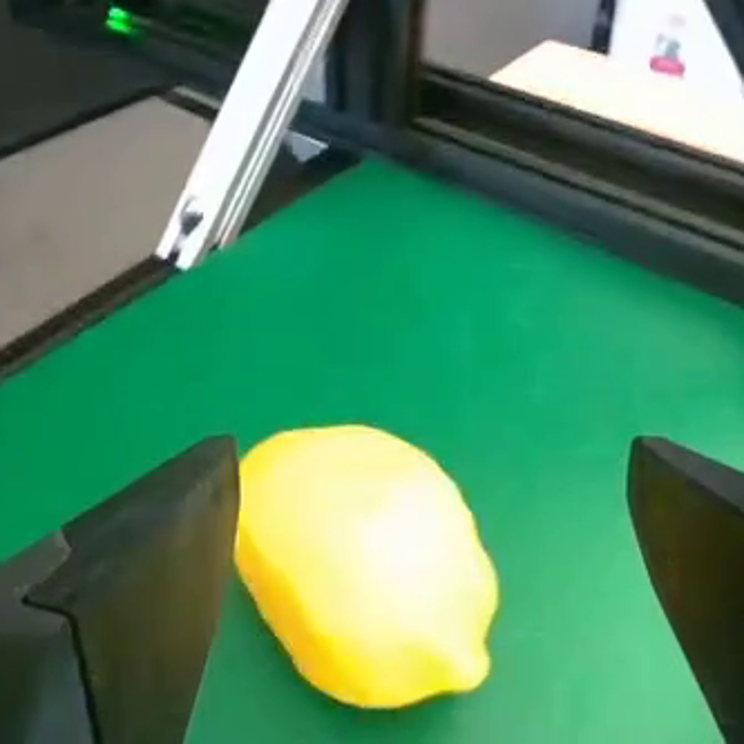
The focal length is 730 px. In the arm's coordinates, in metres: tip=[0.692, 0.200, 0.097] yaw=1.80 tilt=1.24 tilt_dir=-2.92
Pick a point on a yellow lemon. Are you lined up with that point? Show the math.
Yellow lemon: pixel (365, 561)
Where the gripper would land if lowered straight down: (418, 622)
Offset right in the image: about -0.010 m
Offset up in the image: about 0.010 m
Image right, in the arm's axes = (cos(yaw), sin(yaw)) = (cos(1.80), sin(1.80)) = (-0.227, 0.974)
Image up, in the arm's axes = (-sin(yaw), cos(yaw)) = (-0.974, -0.227)
Move = offset right * image right + offset up * image up = -0.010 * (-0.227, 0.974) + 0.010 * (-0.974, -0.227) = (-0.007, -0.012) m
New position = tip + move = (0.692, 0.200) + (-0.007, -0.012) = (0.685, 0.188) m
Distance to move = sqrt((-0.007)^2 + (-0.012)^2) = 0.014 m
Lined up (within 0.02 m)? 0.014 < 0.02, so yes
